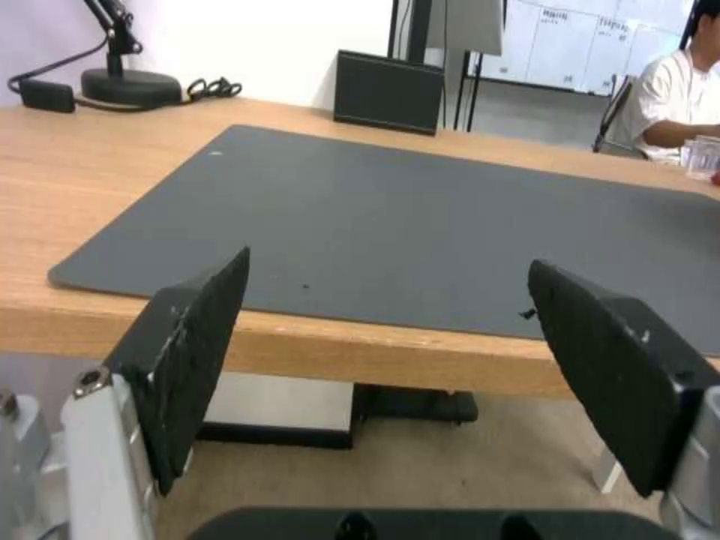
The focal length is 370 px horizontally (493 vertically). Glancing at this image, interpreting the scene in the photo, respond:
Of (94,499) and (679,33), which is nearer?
(94,499)

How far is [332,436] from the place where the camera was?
3.685 feet

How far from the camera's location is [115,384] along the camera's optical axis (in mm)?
78

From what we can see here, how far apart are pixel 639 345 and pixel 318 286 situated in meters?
0.19

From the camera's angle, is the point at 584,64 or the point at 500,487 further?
the point at 584,64

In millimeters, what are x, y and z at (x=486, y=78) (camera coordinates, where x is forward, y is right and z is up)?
(2725, 966, 1089)

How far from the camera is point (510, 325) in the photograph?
243mm

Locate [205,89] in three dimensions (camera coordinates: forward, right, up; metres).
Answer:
(0.687, -0.289, 0.259)

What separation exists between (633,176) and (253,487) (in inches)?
41.38

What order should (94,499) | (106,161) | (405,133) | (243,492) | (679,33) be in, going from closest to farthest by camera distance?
(94,499)
(106,161)
(405,133)
(243,492)
(679,33)

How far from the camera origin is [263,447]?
110.5cm

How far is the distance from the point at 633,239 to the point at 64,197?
1.817 ft

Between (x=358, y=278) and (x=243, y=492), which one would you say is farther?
(x=243, y=492)

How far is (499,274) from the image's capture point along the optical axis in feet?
0.97

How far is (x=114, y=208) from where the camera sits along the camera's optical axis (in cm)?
29.1

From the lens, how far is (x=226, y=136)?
1.622ft

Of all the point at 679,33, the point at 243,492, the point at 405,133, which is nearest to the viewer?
the point at 405,133

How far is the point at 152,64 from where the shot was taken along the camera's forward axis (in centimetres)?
76.7

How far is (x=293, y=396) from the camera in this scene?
1.09 m

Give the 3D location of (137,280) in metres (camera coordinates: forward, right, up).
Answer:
(0.223, -0.135, -0.004)

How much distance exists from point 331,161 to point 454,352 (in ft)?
0.97

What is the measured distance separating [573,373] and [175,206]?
0.30 metres

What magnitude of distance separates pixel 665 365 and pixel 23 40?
1031mm
